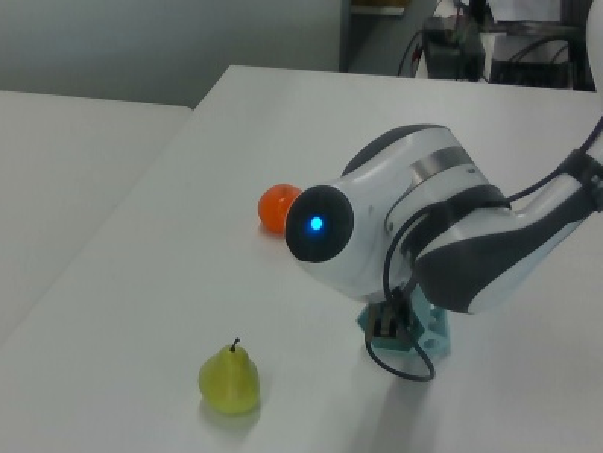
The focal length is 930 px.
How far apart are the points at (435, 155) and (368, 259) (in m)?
0.106
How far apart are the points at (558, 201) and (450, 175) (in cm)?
9.0
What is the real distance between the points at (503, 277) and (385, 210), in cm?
11.6
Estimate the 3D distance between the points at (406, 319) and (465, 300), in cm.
27.1
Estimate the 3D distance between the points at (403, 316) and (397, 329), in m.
0.040
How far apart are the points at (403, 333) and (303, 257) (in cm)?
27.7
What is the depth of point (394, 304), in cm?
101.2
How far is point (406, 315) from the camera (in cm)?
105.2
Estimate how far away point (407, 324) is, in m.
1.064
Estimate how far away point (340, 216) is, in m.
0.793
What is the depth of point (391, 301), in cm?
98.8
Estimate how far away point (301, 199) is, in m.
0.818
